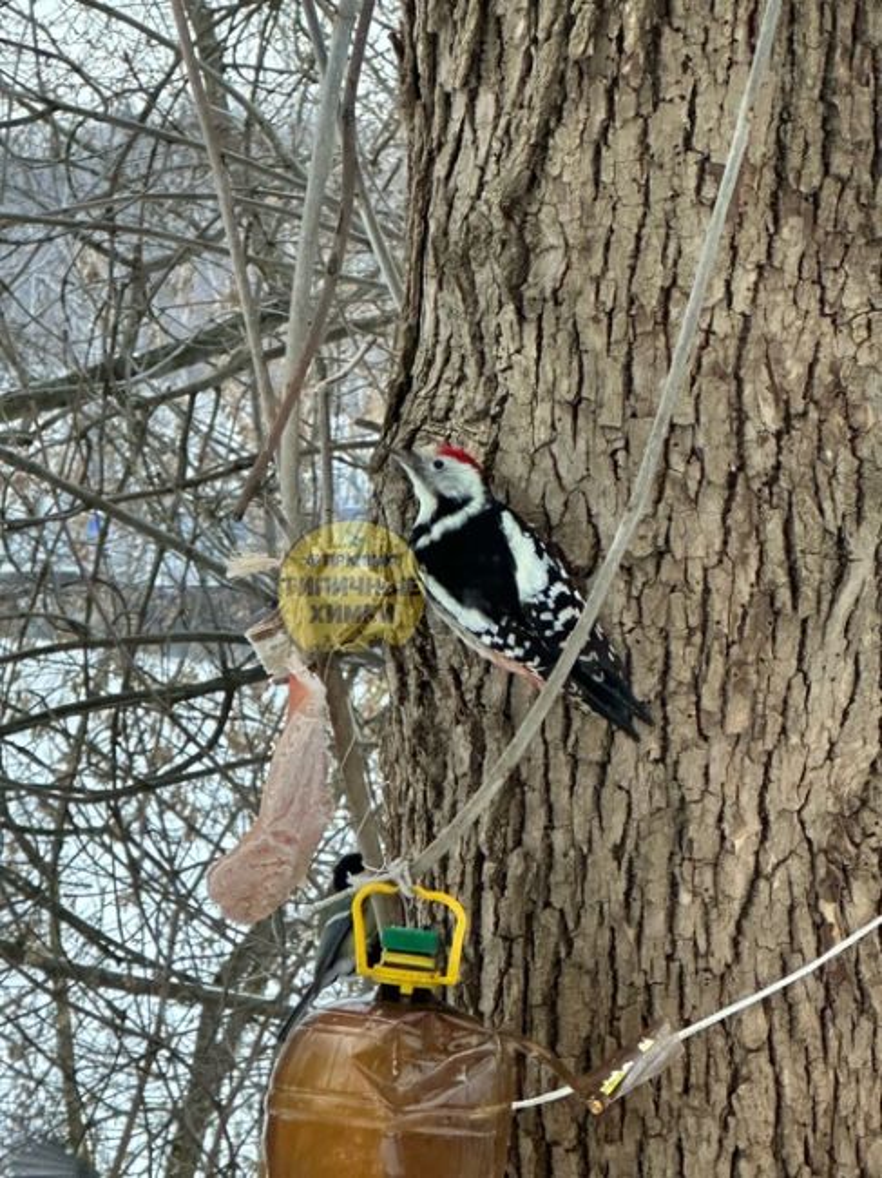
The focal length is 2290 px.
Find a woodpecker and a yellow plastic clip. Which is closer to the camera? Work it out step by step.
Woodpecker: pixel (504, 582), depth ≈ 142.3 cm
Yellow plastic clip: pixel (399, 961), depth ≈ 127.6 cm
Depths: 127.6 < 142.3
Closer to the camera: yellow plastic clip
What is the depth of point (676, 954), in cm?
142.8
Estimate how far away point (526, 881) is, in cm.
146.2
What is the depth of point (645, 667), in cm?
143.6
